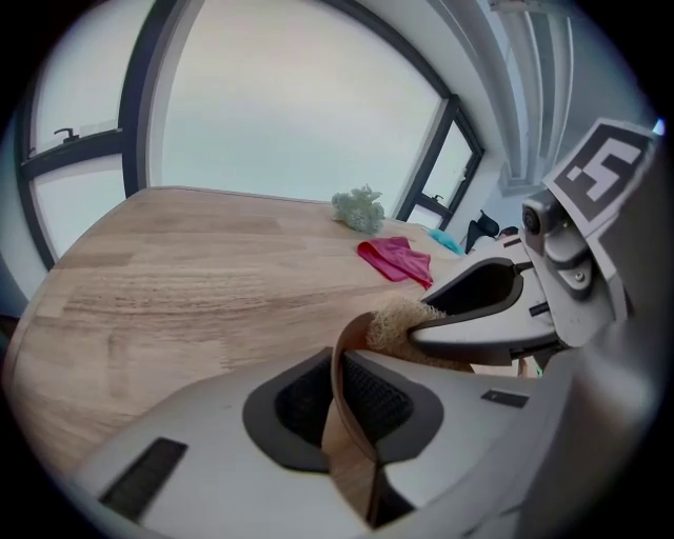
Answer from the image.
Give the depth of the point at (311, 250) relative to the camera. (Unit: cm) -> 25
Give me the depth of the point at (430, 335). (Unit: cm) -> 9
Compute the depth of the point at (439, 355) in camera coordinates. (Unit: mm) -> 88
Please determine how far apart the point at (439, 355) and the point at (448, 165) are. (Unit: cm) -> 173
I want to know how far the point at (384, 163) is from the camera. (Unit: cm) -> 91
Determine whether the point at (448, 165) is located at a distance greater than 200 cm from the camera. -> No
